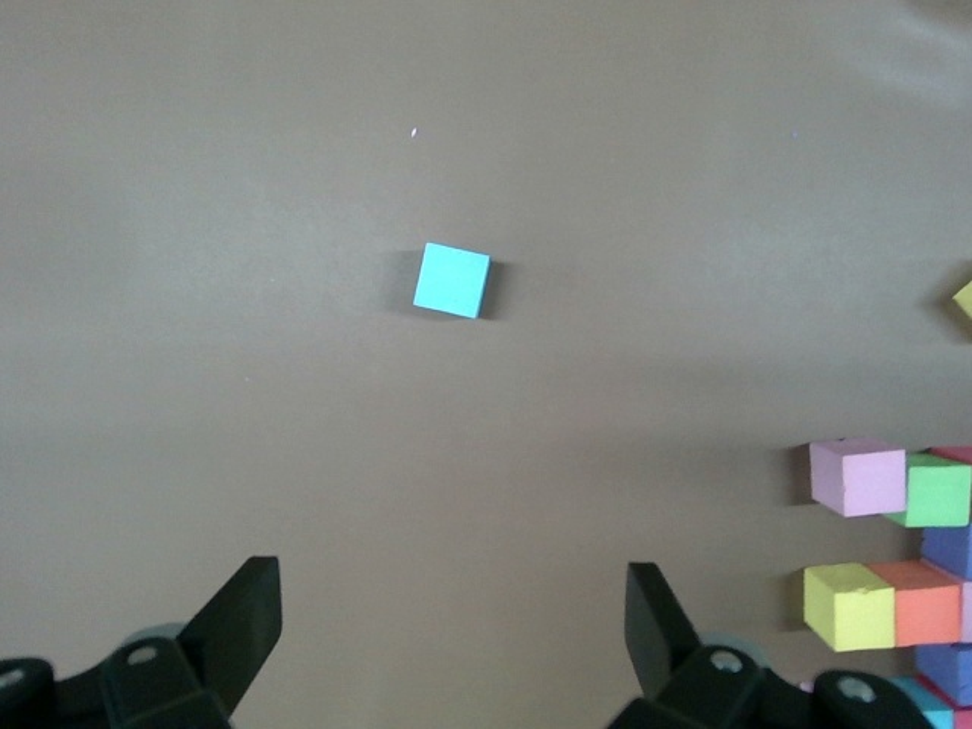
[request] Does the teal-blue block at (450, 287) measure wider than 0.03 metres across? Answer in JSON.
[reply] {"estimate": true}
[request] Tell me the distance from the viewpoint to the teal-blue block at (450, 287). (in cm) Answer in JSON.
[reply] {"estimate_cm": 54.4}
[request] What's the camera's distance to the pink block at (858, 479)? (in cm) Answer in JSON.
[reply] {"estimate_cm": 55.8}
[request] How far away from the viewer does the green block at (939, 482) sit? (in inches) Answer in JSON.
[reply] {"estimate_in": 22.0}
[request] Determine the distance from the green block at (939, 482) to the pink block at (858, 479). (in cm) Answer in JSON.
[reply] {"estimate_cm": 7.7}
